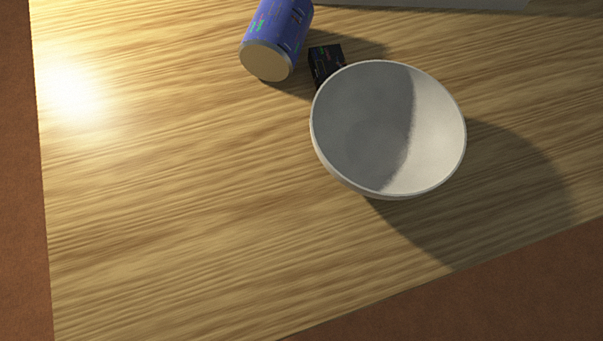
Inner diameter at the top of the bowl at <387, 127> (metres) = 0.172
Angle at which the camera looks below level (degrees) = 66
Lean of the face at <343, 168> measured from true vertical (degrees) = 58
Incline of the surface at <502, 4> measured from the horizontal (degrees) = 90
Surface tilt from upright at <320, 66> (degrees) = 90
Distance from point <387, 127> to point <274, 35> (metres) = 0.183
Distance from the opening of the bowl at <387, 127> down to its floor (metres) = 0.058
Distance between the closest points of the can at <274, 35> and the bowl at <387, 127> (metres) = 0.053
